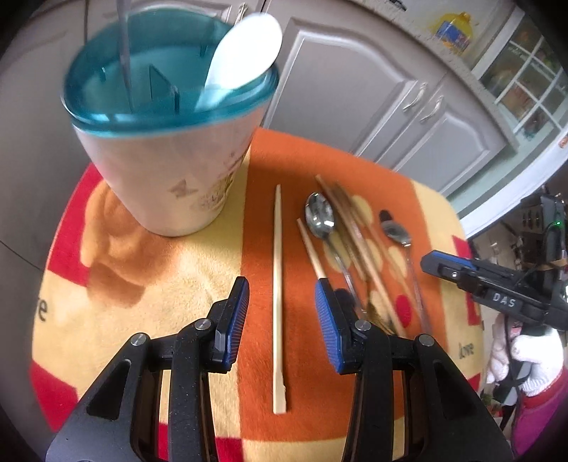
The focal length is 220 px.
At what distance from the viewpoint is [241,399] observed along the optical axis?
121mm

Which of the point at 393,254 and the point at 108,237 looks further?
the point at 393,254

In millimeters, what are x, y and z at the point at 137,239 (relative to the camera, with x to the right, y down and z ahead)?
(-115, 5, 149)

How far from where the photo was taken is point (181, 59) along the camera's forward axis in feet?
0.364

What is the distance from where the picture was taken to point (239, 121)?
0.083 meters

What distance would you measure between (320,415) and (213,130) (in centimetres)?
20.1

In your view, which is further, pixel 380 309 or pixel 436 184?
pixel 436 184

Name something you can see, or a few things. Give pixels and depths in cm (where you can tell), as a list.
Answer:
- white flowered utensil holder [170, 170]: 8.6 cm
- lone pale chopstick [278, 284]: 16.8 cm
- white spoon [245, 49]: 9.9 cm
- metal handle [124, 53]

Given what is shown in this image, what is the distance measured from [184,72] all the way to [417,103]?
1.846 ft

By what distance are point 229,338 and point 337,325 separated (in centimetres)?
4.3

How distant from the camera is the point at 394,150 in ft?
1.894

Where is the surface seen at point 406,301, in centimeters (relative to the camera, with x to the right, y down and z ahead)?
(13.6, 7.5, 20.1)

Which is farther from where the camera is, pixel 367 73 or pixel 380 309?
pixel 367 73

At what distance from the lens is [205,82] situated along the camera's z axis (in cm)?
12.0

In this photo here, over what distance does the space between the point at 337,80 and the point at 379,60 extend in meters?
0.115

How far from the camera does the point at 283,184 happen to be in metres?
0.219

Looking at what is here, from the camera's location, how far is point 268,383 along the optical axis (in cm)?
13.2

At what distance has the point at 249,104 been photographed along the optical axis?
8.0 cm
